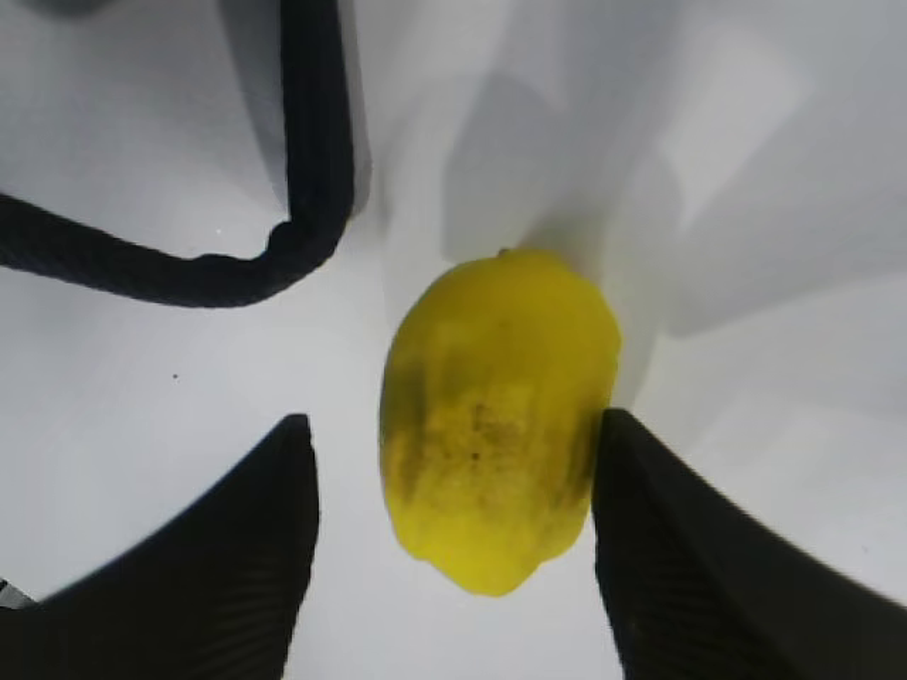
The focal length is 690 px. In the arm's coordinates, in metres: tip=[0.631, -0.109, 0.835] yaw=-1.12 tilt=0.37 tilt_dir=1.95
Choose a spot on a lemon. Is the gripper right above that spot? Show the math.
Lemon: pixel (502, 364)
Where the gripper would land: (449, 460)
Offset right in the image ≈ 0.007 m
Offset up in the image ≈ 0.018 m
Image right, in the arm's axes = (cos(yaw), sin(yaw)) = (cos(-1.12), sin(-1.12)) = (0.436, -0.900)
Image up, in the arm's axes = (-sin(yaw), cos(yaw)) = (0.900, 0.436)
Move = offset right * image right + offset up * image up = 0.007 * (0.436, -0.900) + 0.018 * (0.900, 0.436) = (0.019, 0.002) m
Target = tip + move = (0.631, -0.109) + (0.019, 0.002) = (0.650, -0.107) m
Distance to move = sqrt(0.019^2 + 0.002^2) = 0.019 m
Lined up (within 0.02 m)? 0.019 < 0.02, so yes
